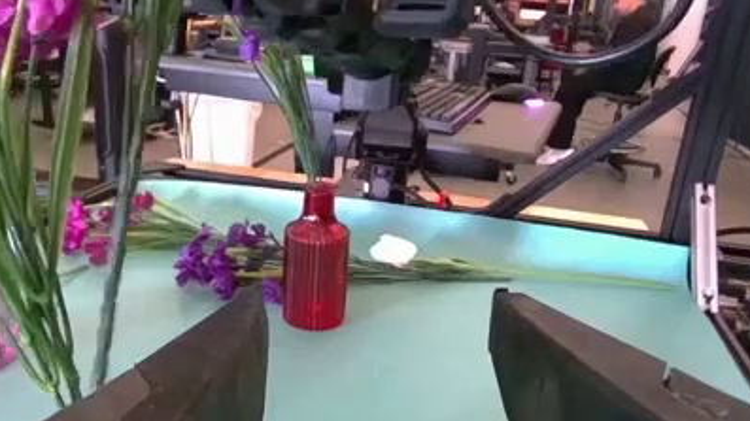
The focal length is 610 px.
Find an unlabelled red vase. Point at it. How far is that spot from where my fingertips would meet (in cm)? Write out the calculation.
Where the fingertips would meet: at (385, 316), depth ≈ 11.0 cm
Unlabelled red vase: at (316, 233), depth ≈ 52.4 cm
Forward = object depth - fingertip depth = 52.4 - 11.0 = 41.4 cm
Right of the fingertips ≈ -2.0 cm
Down from the fingertips ≈ 0.1 cm
Straight-line distance = sqrt(forward^2 + right^2 + down^2) = sqrt(41.4^2 + (-2.0)^2 + 0.1^2) = 41.4 cm
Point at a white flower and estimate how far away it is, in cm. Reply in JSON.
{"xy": [392, 252], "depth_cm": 66.5}
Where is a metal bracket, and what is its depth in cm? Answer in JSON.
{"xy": [703, 250], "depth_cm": 65.7}
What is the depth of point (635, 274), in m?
0.67
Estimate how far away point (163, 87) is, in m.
1.27
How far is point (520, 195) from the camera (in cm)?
75.5
